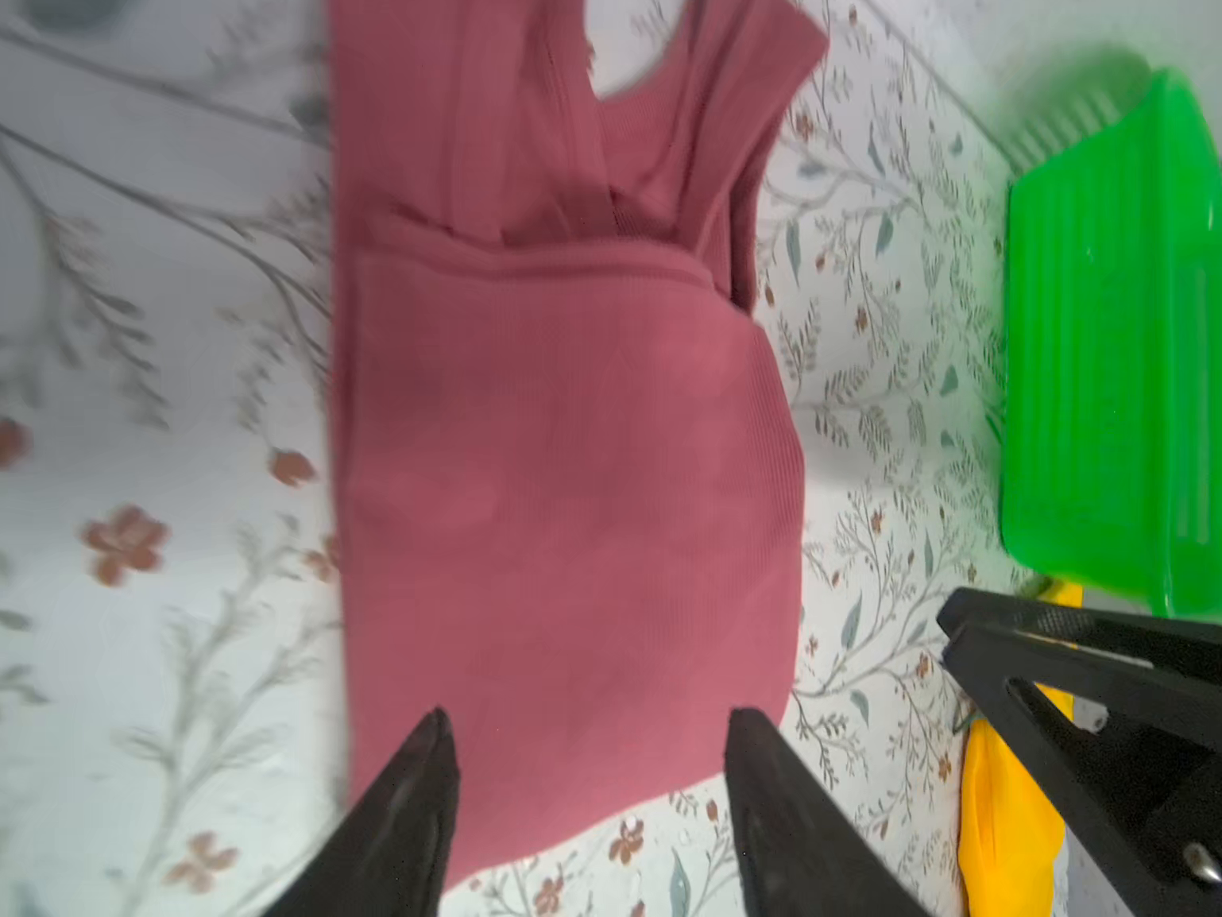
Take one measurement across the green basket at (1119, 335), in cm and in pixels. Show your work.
Physical size ≈ 37.2 cm
Opposite edges: (1115, 594), (1118, 72)
Apparent size = √((1118 − 1115)² + (594 − 72)²) = 522 px
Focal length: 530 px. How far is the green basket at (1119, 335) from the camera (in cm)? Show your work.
Depth = focal length × physical size ÷ apparent size = 530 × 37.2 ÷ 522 = 37.8 cm
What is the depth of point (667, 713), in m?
0.20
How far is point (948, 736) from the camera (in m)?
0.34
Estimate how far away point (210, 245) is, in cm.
13.6
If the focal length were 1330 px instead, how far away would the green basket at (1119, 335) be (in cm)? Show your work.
Depth = focal length × physical size ÷ apparent size = 1330 × 37.2 ÷ 522 = 94.8 cm
